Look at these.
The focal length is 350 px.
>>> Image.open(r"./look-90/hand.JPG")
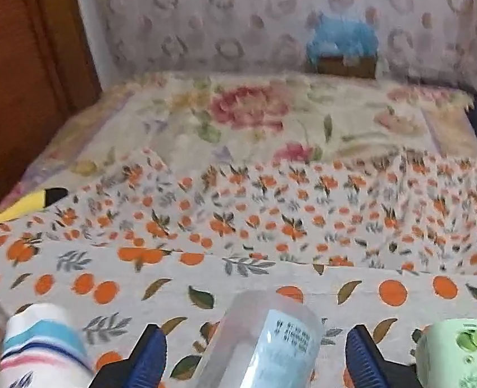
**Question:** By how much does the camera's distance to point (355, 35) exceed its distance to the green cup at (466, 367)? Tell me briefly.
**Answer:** Roughly 150.2 centimeters farther from the camera.

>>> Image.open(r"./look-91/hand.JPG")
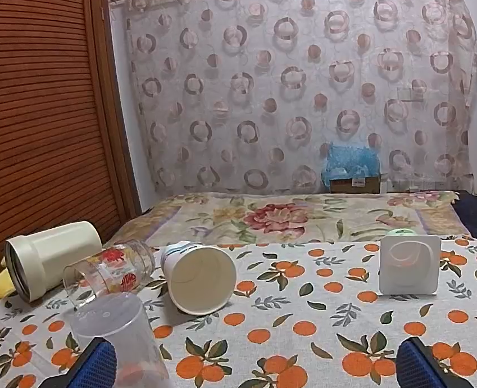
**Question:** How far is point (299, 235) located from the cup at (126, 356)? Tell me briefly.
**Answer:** Best guess: 101.1 centimeters.

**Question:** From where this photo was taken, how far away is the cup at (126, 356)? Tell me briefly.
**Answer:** Maybe 19.9 centimeters.

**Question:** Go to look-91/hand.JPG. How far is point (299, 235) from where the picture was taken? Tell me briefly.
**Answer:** 116.9 centimeters, roughly.

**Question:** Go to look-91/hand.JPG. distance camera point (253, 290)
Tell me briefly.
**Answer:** Roughly 37.0 centimeters.

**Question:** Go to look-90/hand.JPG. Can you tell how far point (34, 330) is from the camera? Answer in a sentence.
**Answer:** The camera is 16.4 centimeters from point (34, 330).

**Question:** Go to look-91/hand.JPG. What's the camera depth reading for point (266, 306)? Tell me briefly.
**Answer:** Close to 33.7 centimeters.

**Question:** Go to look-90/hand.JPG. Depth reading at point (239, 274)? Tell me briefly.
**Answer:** 24.6 centimeters or so.

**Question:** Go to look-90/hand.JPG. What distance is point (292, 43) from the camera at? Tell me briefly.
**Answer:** About 182.0 centimeters from the camera.

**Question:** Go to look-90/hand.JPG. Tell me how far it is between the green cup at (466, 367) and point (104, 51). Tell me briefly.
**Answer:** ~237.1 centimeters

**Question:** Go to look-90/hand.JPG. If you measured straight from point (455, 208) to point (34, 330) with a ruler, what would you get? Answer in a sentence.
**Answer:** The distance is about 72.8 centimeters.

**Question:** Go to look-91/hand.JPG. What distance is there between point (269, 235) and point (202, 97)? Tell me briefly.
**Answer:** Approximately 139.0 centimeters.

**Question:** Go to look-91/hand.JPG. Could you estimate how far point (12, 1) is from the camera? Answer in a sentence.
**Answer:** The depth is 86.9 centimeters.

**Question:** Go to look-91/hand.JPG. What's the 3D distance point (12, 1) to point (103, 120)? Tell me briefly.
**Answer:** Around 68.4 centimeters, point to point.

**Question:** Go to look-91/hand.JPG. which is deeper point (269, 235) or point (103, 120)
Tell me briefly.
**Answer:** point (103, 120)

